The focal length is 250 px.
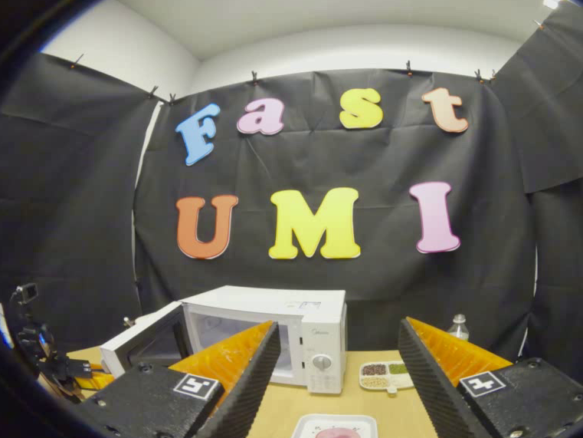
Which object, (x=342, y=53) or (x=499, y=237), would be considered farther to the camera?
(x=342, y=53)

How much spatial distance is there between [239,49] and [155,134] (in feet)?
3.957

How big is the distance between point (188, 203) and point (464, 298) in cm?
122.3

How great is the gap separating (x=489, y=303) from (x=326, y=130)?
104.8 cm

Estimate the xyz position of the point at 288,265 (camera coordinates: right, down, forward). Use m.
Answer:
(-0.015, 0.203, 0.925)

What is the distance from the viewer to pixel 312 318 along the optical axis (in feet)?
1.555

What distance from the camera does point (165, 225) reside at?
1025 millimetres

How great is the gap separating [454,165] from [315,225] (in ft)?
2.059

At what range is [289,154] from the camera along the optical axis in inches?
39.12

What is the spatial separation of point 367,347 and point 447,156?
0.925 meters

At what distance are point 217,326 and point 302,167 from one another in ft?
2.395

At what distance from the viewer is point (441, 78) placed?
2.838 ft

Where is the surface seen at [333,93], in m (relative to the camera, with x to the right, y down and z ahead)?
(0.175, -0.681, 1.011)

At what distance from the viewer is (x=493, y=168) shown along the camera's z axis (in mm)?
731

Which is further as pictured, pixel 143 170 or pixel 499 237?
pixel 143 170

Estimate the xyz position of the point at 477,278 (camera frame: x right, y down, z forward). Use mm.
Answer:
(688, 252, 695)

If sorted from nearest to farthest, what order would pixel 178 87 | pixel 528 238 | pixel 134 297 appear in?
1. pixel 528 238
2. pixel 134 297
3. pixel 178 87

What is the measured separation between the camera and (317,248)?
91.1 cm

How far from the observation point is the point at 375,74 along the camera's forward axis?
0.982m

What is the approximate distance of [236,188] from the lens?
102.5cm

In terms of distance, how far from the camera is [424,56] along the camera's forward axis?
98.2cm

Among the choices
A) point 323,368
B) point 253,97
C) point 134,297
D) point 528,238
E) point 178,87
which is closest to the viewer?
point 323,368

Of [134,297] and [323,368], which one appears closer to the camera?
[323,368]
